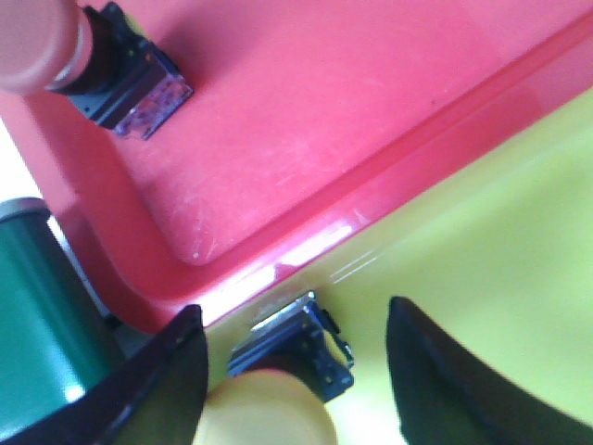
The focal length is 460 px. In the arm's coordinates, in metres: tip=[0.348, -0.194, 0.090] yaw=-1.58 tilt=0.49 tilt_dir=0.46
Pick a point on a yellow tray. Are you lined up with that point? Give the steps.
Yellow tray: pixel (482, 241)
Where the gripper would land: (346, 300)
Error right in the image ~ 0.054 m
Error up in the image ~ 0.023 m
Image right, in the arm's axes = (cos(yaw), sin(yaw)) = (cos(-1.58), sin(-1.58)) = (-0.009, -1.000)
Image up, in the arm's axes = (-sin(yaw), cos(yaw)) = (1.000, -0.009)
Move = error right * image right + error up * image up = 0.054 * (-0.009, -1.000) + 0.023 * (1.000, -0.009) = (0.023, -0.054) m
New position = tip + move = (0.348, -0.194) + (0.023, -0.054) = (0.371, -0.248) m
Distance to move = sqrt(0.023**2 + (-0.054)**2) = 0.059 m
Lined up (within 0.02 m)? 0.059 >= 0.02, so no
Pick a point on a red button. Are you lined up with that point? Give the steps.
Red button: pixel (88, 56)
Where the gripper would land: (346, 300)
Error right in the image ~ -0.068 m
Error up in the image ~ 0.083 m
Image right, in the arm's axes = (cos(yaw), sin(yaw)) = (cos(-1.58), sin(-1.58)) = (-0.009, -1.000)
Image up, in the arm's axes = (-sin(yaw), cos(yaw)) = (1.000, -0.009)
Move = error right * image right + error up * image up = -0.068 * (-0.009, -1.000) + 0.083 * (1.000, -0.009) = (0.084, 0.067) m
New position = tip + move = (0.348, -0.194) + (0.084, 0.067) = (0.432, -0.127) m
Distance to move = sqrt(0.084**2 + 0.067**2) = 0.107 m
Lined up (within 0.02 m)? 0.107 >= 0.02, so no
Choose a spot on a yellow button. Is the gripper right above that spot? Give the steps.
Yellow button: pixel (279, 400)
Where the gripper would land: (346, 300)
Error right in the image ~ -0.004 m
Error up in the image ~ -0.012 m
Image right, in the arm's axes = (cos(yaw), sin(yaw)) = (cos(-1.58), sin(-1.58)) = (-0.009, -1.000)
Image up, in the arm's axes = (-sin(yaw), cos(yaw)) = (1.000, -0.009)
Move = error right * image right + error up * image up = -0.004 * (-0.009, -1.000) + (-0.012) * (1.000, -0.009) = (-0.012, 0.004) m
New position = tip + move = (0.348, -0.194) + (-0.012, 0.004) = (0.336, -0.190) m
Distance to move = sqrt((-0.012)**2 + 0.004**2) = 0.013 m
Lined up (within 0.02 m)? 0.013 < 0.02, so yes
